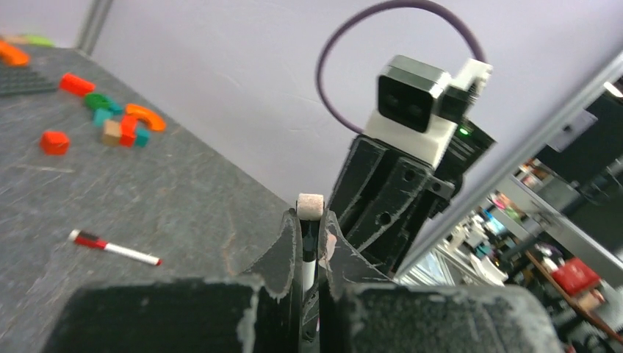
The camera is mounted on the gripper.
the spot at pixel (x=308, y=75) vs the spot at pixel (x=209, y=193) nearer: The spot at pixel (x=209, y=193)
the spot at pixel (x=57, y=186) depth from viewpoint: 17 inches
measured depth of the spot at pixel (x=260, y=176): 33 inches
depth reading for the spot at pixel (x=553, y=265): 116 inches
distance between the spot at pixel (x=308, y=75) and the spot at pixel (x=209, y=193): 14 inches
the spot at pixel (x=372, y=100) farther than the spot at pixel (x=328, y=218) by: 24 inches
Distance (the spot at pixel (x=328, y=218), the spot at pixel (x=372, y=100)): 26 inches
